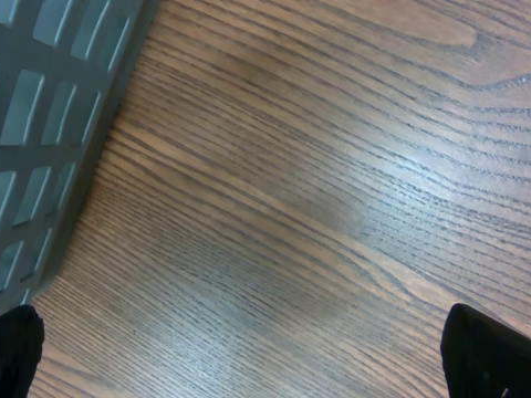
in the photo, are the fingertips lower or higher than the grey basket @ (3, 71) Lower.
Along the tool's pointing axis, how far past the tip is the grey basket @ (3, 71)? 5.8 centimeters.
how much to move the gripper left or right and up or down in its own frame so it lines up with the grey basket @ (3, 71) 7.8 centimeters to the left, then 5.8 centimeters up.
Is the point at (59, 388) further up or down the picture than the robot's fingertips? Down.
